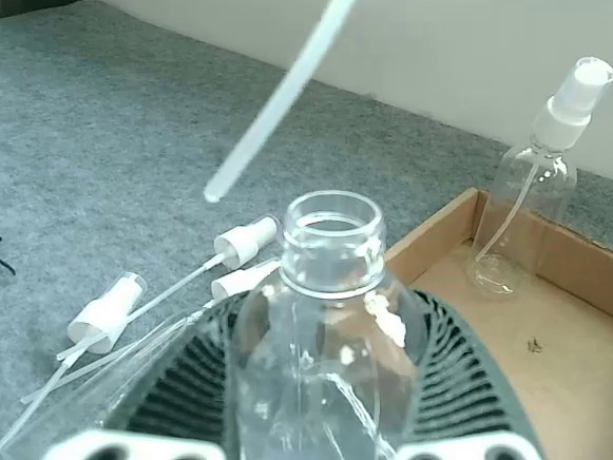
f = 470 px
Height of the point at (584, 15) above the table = 12 cm
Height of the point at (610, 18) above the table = 12 cm
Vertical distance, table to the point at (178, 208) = 0 cm
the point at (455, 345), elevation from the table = 14 cm
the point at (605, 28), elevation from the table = 12 cm
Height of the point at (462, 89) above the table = 4 cm
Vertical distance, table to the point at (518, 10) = 11 cm
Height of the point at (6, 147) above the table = 0 cm
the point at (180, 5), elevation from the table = 3 cm
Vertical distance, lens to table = 22 cm
